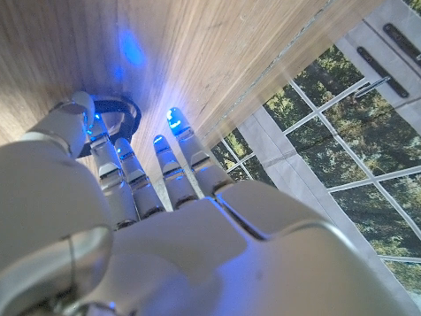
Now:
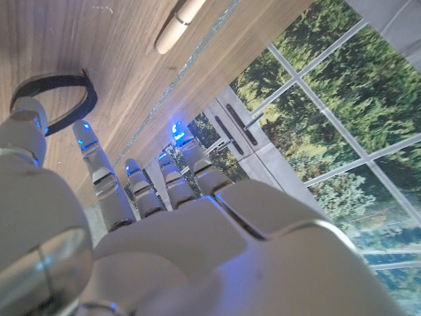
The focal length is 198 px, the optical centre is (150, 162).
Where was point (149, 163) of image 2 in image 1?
[255, 137]
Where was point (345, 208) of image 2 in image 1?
out of view
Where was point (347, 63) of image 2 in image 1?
out of view
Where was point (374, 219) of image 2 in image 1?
out of view
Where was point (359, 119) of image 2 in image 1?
out of view
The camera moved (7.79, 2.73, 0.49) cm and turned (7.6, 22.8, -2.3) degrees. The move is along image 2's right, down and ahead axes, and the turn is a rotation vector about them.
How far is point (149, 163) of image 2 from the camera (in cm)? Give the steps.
In image 1: (255, 137)
Lens distortion: small
Without the rotation = (255, 137) rotated by (-7.6, -22.8, 2.3) degrees = (168, 167)
Disparity in x = 168 - 149 = 19 px
Pixels from centre = 168 - 150 = 18 px
Depth = (focal length * move right - pixels from centre * move ahead) / disparity = (198 * 7.79 - 18 * 0.49) / 19 = (1542.42 - 8.82) / 19 = 1533.6 / 19 = 80.7 cm
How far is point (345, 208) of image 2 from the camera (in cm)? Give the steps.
In image 1: out of view, so can't triangulate
Depth: about 42.1 cm
